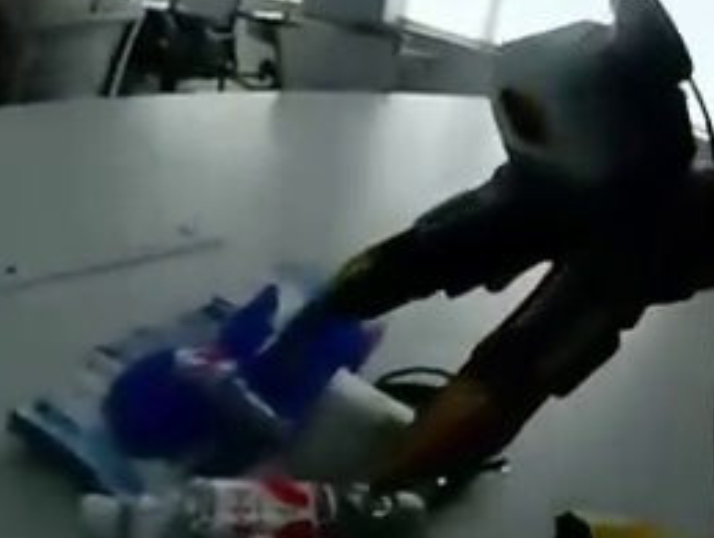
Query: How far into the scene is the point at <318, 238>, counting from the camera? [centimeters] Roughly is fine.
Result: 62 cm.
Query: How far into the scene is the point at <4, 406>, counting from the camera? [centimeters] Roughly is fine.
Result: 34 cm.
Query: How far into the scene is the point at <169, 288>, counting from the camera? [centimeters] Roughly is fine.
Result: 49 cm.
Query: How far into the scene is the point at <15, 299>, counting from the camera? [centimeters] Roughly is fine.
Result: 43 cm.
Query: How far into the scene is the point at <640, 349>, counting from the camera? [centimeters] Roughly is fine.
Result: 54 cm.
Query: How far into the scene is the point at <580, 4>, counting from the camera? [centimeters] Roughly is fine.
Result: 216 cm.
